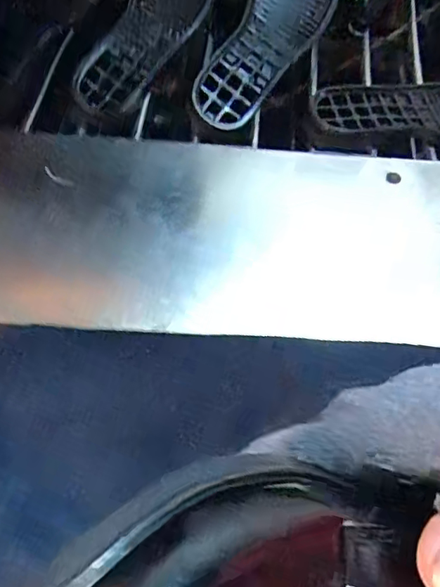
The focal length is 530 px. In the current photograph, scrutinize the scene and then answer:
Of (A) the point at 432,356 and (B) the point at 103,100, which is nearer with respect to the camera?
(A) the point at 432,356

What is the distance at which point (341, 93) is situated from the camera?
23.54 inches

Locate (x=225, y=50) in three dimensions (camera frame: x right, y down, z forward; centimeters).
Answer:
(0.5, -27.1, 60.2)

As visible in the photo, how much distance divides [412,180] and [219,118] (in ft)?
0.695

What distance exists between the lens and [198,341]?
1.437ft

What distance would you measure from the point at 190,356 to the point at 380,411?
23.9cm

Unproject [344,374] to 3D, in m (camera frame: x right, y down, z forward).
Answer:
(0.101, 0.067, 0.439)

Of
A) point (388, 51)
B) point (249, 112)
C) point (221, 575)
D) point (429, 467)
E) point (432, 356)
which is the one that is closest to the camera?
point (221, 575)

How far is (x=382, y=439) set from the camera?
21.5 centimetres

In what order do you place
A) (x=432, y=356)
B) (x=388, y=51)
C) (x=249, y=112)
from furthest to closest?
(x=388, y=51) → (x=249, y=112) → (x=432, y=356)

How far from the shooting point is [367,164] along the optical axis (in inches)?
21.52

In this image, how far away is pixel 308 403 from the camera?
446mm

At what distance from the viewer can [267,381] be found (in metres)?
0.443

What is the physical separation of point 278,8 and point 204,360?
44.2 cm

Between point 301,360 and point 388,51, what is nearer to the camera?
point 301,360

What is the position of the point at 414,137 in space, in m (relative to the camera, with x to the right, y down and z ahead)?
(0.209, -0.169, 0.601)

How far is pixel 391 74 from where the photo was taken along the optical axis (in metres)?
0.960

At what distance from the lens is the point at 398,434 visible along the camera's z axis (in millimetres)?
214

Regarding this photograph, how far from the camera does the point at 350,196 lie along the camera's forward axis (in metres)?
0.548

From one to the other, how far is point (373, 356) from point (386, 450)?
0.774 ft

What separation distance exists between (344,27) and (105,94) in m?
0.306

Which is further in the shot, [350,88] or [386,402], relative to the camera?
[350,88]

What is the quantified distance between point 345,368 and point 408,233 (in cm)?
18.0
